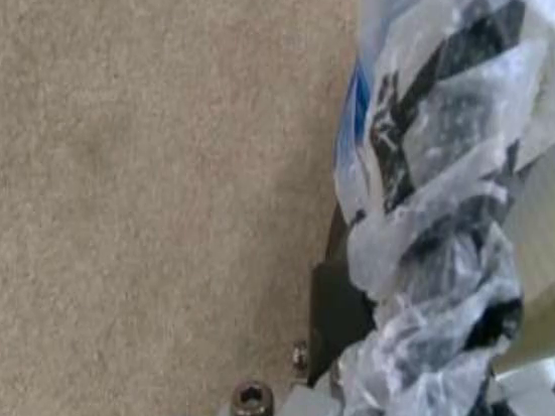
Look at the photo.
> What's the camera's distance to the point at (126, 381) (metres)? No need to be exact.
Maybe 0.34 metres.
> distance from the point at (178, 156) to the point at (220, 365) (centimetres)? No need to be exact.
About 12 centimetres.
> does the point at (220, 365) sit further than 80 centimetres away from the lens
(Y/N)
N
